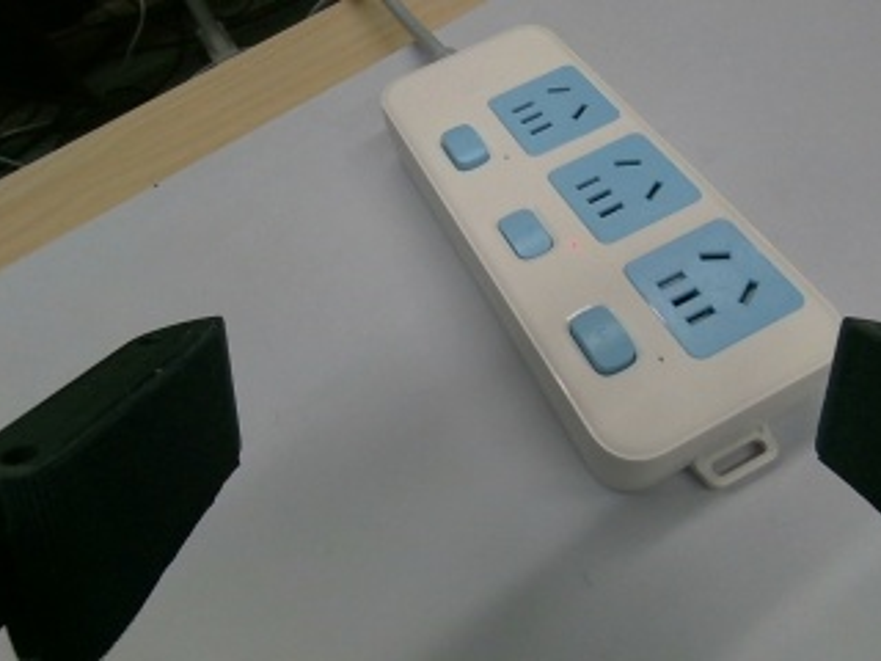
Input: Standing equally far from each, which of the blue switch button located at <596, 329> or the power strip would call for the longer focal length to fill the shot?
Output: the blue switch button
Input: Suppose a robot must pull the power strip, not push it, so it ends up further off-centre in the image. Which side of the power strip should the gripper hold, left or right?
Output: right
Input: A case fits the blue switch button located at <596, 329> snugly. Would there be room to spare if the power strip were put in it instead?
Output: no
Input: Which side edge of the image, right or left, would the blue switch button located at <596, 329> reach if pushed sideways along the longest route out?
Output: left
